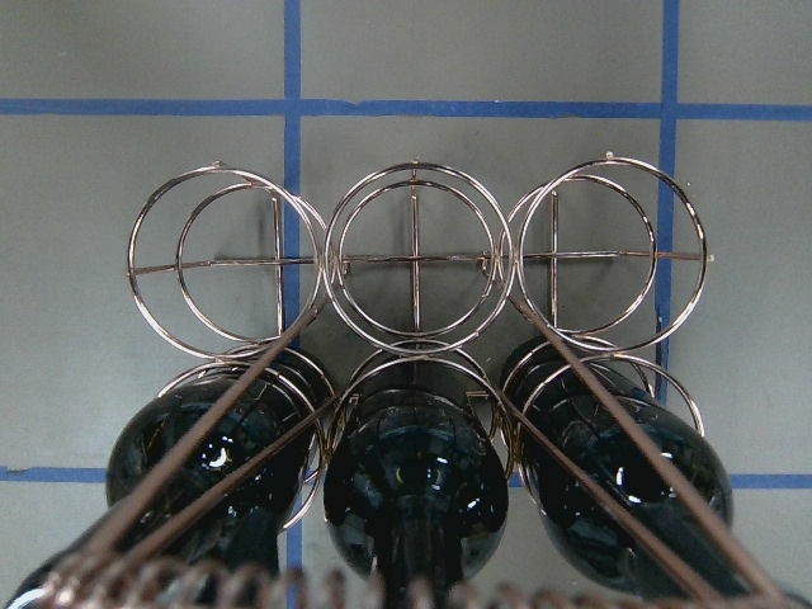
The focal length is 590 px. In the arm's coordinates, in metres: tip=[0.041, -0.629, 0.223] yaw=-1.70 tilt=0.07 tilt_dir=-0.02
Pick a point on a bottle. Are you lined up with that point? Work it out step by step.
Bottle: pixel (415, 485)
Spot straight below the gripper: (445, 470)
Offset right in the picture ≈ -0.010 m
Offset up in the picture ≈ -0.003 m
Picture right, in the arm's axes = (cos(yaw), sin(yaw)) = (cos(-1.70), sin(-1.70)) = (-0.129, -0.992)
Picture up, in the arm's axes = (-sin(yaw), cos(yaw)) = (0.992, -0.129)
Move = offset right × picture right + offset up × picture up = -0.010 × (-0.129, -0.992) + (-0.003) × (0.992, -0.129) = (-0.002, 0.010) m
Target = tip + move = (0.041, -0.629) + (-0.002, 0.010) = (0.039, -0.619) m
Distance to move = √((-0.002)² + 0.010²) = 0.010 m
Lined up (within 0.02 m)? 0.010 < 0.02, so yes
